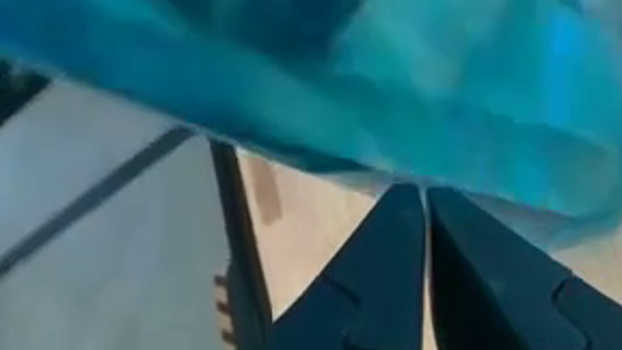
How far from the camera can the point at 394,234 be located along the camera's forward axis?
0.287 feet

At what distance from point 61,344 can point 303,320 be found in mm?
1977

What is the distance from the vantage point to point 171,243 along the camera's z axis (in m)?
1.74

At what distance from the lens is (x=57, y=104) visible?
7.444 ft

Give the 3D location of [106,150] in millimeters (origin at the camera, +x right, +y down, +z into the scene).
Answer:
(-565, -75, 2027)

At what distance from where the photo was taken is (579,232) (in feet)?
0.53

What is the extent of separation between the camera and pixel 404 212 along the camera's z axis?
95 millimetres

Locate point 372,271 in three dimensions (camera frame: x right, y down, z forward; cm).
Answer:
(0.7, 1.0, 7.7)

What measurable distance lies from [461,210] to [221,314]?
1528 millimetres

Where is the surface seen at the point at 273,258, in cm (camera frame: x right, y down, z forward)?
(-2.1, 4.7, 41.8)

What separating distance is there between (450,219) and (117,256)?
1.85m

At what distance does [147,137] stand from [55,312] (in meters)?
0.52

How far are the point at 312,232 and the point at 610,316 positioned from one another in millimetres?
340

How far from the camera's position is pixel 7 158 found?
2.37 metres

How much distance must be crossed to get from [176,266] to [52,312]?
0.47m

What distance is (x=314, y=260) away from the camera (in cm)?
39.7

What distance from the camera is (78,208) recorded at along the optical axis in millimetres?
2037

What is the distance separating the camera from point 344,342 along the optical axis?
0.06 metres
